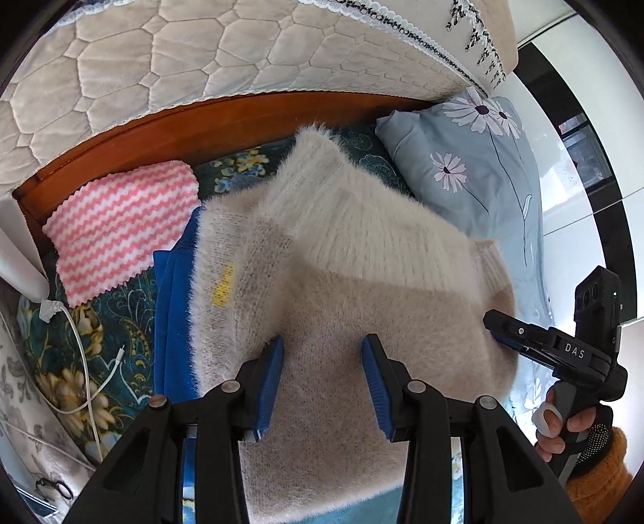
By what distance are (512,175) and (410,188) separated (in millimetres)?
349

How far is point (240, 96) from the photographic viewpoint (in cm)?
24.6

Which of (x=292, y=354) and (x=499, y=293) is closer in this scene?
(x=292, y=354)

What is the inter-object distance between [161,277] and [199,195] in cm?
20.9

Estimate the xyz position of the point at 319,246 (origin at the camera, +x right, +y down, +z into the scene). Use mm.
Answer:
(-1, -15, 121)

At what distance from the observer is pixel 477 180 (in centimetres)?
55.0

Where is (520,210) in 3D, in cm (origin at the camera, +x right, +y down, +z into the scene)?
(60.4, -20.3, 54.7)

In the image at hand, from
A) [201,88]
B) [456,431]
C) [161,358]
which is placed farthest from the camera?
[201,88]

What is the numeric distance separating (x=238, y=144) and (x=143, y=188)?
0.19 meters

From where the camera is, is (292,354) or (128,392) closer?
(292,354)

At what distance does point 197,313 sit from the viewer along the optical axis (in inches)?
3.97

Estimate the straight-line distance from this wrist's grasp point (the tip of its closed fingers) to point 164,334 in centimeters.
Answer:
10.1

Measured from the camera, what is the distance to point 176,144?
0.850ft

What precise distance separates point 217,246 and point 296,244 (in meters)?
0.04

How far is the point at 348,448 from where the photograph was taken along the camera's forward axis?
9.5cm

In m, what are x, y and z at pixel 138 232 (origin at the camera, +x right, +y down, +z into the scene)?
(-0.223, -0.055, 0.240)

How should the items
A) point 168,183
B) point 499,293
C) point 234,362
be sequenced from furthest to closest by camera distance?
point 168,183
point 499,293
point 234,362

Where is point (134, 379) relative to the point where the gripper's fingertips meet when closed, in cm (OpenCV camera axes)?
(-21.8, 8.4, 8.0)

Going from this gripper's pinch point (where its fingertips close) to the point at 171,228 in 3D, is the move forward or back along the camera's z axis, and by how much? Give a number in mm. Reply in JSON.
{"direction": "forward", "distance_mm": 143}

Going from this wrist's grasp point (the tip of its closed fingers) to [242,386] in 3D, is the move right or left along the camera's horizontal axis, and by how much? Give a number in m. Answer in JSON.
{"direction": "left", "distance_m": 0.026}

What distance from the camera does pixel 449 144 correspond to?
0.55 metres

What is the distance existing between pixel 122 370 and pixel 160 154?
280mm

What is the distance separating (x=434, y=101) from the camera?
0.55m

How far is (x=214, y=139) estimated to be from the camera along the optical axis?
30.7 cm

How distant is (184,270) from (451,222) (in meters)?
0.56

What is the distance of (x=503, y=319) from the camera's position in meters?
0.18

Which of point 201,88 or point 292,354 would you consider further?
point 201,88
